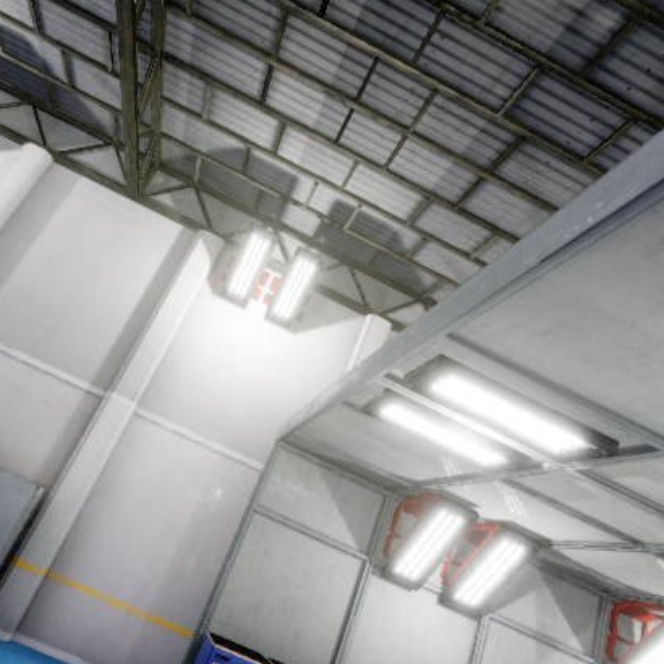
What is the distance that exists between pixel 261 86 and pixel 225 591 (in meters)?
7.87

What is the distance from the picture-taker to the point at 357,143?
9.08 metres

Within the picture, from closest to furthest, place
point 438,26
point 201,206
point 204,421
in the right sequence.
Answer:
1. point 438,26
2. point 204,421
3. point 201,206

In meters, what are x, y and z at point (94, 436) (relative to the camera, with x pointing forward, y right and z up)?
(8.58, -4.17, -1.84)

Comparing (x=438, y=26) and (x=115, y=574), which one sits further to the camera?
(x=115, y=574)

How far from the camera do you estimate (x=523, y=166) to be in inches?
333

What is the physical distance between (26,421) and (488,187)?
8840 millimetres

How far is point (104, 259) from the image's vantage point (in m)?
9.99

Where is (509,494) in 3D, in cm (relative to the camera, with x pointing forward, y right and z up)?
(638, 208, -196)

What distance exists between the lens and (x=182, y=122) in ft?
32.7

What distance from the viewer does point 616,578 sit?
26.2ft

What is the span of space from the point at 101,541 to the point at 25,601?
4.49ft

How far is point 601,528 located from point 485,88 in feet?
19.2

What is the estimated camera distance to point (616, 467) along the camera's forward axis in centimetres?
470

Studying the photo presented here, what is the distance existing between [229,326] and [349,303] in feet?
8.94

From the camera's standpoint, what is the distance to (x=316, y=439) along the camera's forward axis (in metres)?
7.30

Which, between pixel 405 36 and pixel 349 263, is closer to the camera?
pixel 405 36

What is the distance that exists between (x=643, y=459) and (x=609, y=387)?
3.35 feet

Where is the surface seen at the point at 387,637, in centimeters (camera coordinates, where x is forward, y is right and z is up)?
(745, 78, -445)

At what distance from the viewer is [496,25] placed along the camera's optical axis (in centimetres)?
686

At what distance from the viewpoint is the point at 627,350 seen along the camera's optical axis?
327 cm

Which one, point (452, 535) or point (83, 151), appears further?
point (83, 151)

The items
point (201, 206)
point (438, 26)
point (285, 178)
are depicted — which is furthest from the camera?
point (201, 206)
